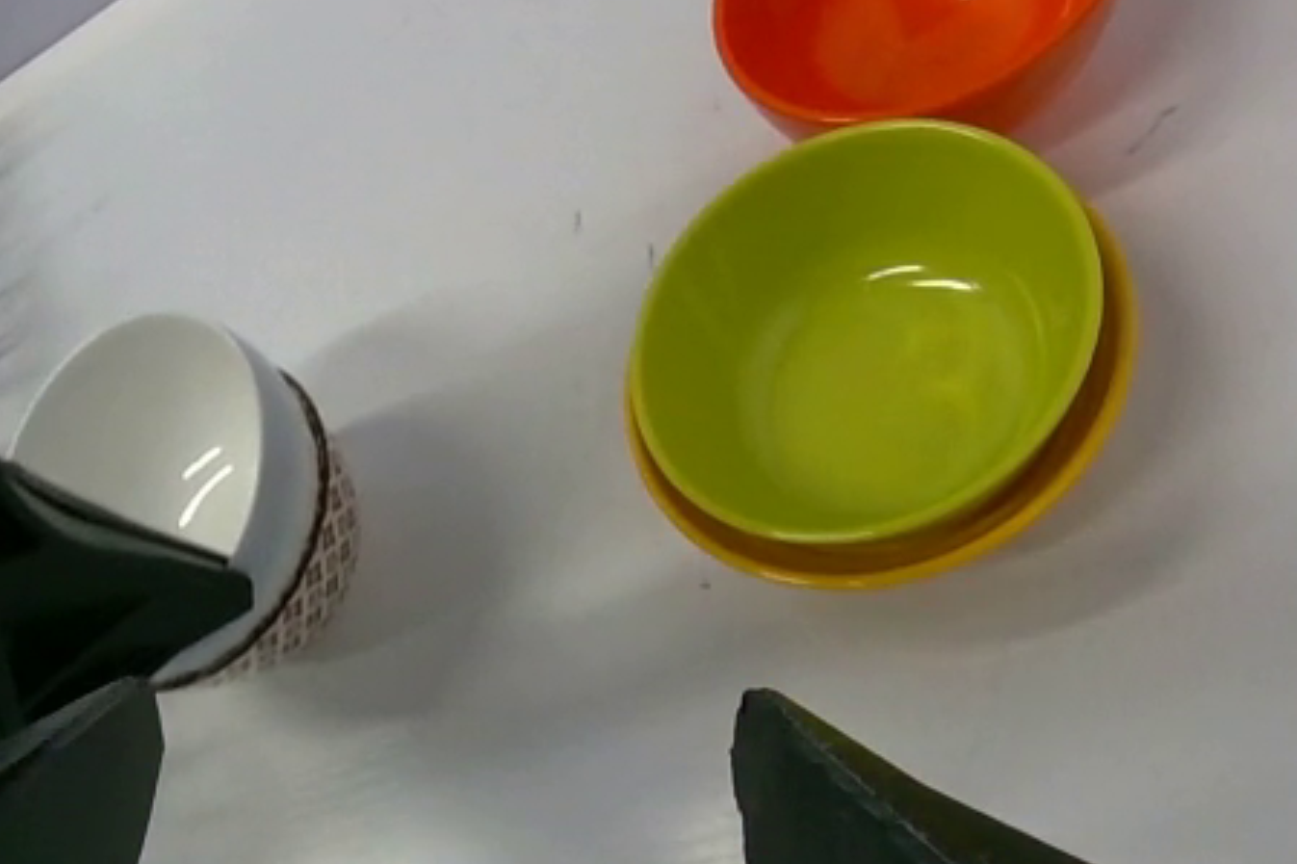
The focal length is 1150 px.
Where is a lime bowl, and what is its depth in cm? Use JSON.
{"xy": [870, 330], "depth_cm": 32.2}
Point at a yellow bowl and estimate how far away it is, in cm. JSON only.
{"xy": [966, 536], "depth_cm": 26.3}
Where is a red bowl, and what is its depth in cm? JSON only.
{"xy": [870, 1], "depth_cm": 35.0}
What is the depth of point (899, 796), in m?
0.106
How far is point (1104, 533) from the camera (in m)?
0.296
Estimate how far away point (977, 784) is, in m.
0.292
